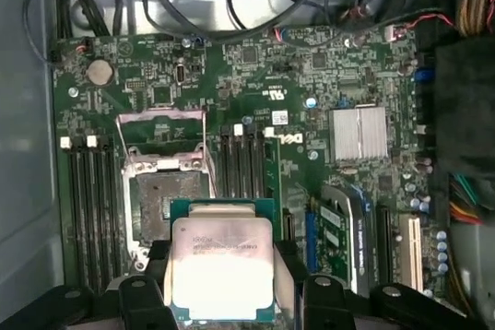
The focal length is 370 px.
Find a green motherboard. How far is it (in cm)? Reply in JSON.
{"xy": [270, 98], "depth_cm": 30.4}
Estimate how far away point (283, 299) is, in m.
0.131
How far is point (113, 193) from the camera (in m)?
0.297
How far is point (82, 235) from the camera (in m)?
0.297
